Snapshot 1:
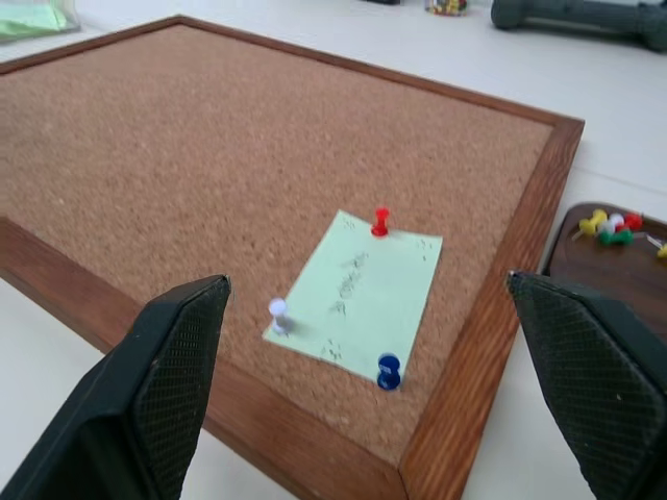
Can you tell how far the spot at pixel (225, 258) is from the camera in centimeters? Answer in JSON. {"estimate_cm": 17.2}
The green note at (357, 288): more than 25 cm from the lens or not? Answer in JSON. {"estimate": false}
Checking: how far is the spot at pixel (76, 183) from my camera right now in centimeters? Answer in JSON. {"estimate_cm": 20.5}
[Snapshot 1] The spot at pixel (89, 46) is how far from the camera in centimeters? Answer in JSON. {"estimate_cm": 34.7}
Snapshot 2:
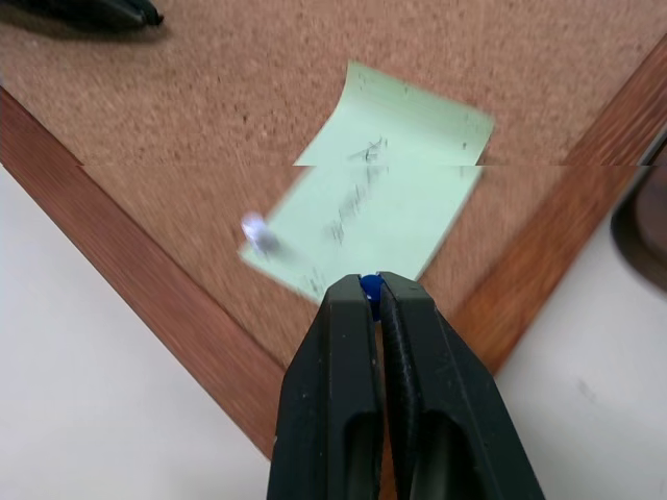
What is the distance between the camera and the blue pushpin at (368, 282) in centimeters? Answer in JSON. {"estimate_cm": 9.8}
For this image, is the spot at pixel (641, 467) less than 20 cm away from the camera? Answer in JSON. {"estimate": true}
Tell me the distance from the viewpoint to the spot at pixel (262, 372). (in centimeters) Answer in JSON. {"estimate_cm": 10.2}
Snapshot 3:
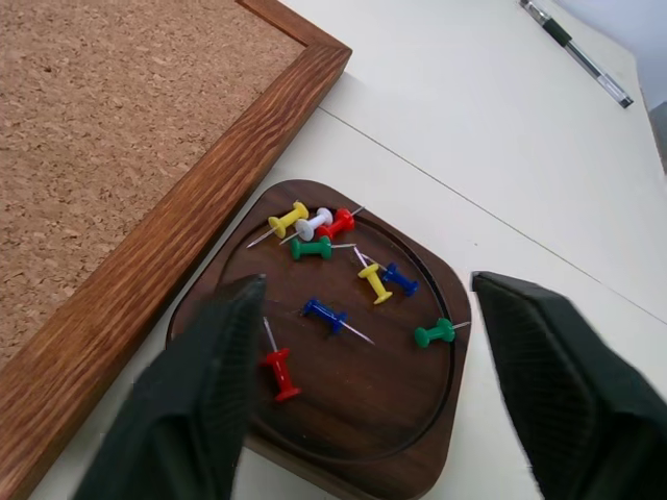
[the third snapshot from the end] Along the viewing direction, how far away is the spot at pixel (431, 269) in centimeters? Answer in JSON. {"estimate_cm": 17.3}
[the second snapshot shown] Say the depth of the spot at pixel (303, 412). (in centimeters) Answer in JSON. {"estimate_cm": 6.2}
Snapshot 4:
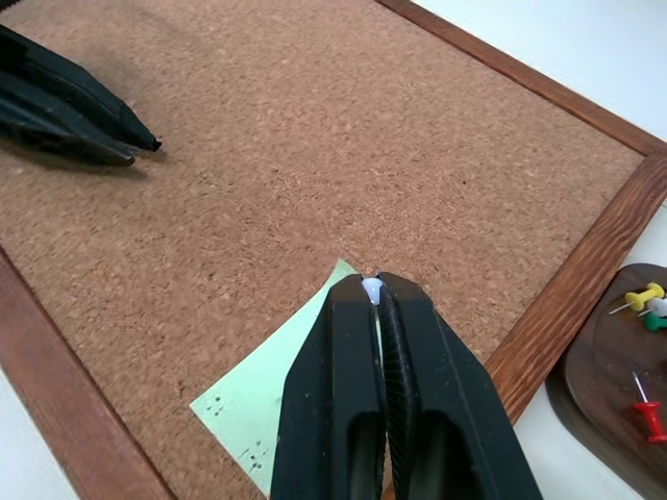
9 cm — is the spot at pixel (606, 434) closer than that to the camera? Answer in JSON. {"estimate": false}
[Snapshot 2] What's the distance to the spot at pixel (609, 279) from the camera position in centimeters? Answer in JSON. {"estimate_cm": 12.5}
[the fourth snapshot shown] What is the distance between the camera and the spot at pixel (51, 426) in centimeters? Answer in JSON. {"estimate_cm": 11.9}
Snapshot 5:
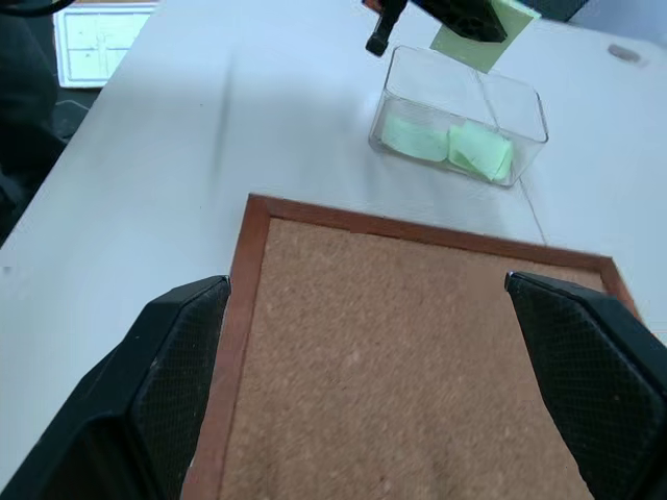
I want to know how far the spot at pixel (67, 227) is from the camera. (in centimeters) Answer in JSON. {"estimate_cm": 26.7}
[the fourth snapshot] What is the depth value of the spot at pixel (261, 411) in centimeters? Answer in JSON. {"estimate_cm": 12.8}
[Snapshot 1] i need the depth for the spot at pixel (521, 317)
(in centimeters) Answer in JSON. {"estimate_cm": 9.8}
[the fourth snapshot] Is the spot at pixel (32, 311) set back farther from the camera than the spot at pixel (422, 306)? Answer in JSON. {"estimate": true}
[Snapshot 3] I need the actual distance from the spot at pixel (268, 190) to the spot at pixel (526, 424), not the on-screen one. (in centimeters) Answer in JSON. {"estimate_cm": 10.6}
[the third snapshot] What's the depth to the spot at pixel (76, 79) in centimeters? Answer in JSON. {"estimate_cm": 13.4}
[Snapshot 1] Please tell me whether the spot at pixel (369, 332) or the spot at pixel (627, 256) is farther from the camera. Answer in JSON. {"estimate": "spot at pixel (627, 256)"}
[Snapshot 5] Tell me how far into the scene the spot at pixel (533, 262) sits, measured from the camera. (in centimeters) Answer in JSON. {"estimate_cm": 31.6}
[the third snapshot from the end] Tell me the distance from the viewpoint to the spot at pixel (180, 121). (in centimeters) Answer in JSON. {"estimate_cm": 14.3}
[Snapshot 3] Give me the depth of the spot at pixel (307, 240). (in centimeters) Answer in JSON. {"estimate_cm": 14.8}
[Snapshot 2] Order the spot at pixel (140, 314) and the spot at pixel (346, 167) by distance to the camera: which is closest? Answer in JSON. {"estimate": "spot at pixel (140, 314)"}
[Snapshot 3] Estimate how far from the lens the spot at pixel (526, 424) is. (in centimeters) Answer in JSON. {"estimate_cm": 7.4}
